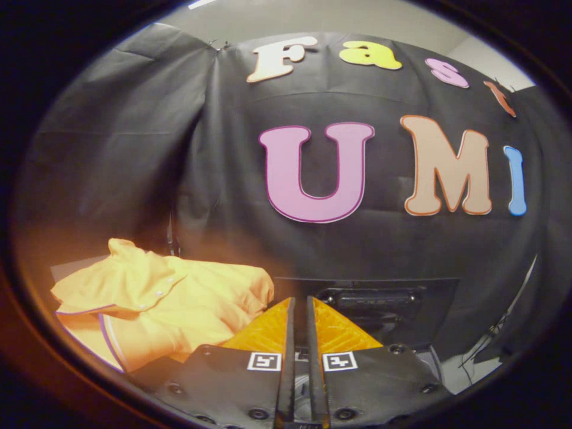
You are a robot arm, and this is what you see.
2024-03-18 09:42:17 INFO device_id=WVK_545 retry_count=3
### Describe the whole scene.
A fisheye view from a gripper shows a dark, cloth-covered backdrop with colorful letters spelling out "Fast UMI". A yellow garment lies bunched up at the lower left. The gripper's dark fingers, with orange-yellow parts beside them and black-and-white square markers, reach in from the bottom.

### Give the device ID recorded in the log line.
WVK_545

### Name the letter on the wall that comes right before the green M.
It's the U, but the M is tan or brown, not green.

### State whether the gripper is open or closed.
The gripper looks nearly closed, with just a narrow gap between its fingers.

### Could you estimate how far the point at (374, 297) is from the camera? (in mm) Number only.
257

